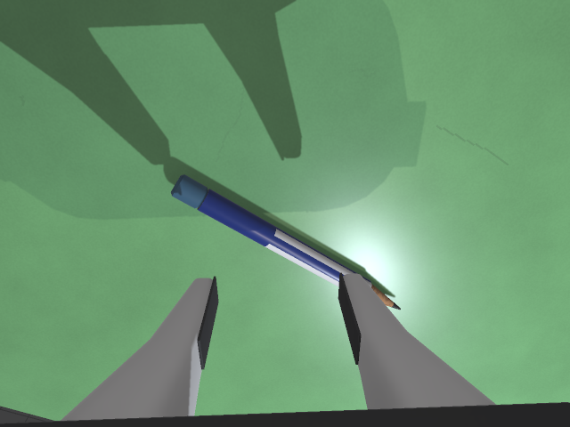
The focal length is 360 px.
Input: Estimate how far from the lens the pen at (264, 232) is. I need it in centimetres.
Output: 13 centimetres.
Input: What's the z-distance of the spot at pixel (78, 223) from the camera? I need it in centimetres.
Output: 14 centimetres.
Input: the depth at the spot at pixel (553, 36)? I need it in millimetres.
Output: 115 millimetres.
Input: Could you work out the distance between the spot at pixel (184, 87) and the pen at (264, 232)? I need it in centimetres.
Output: 6 centimetres.
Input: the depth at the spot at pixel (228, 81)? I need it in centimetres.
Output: 12 centimetres.
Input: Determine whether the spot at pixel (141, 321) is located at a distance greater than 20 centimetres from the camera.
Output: No.
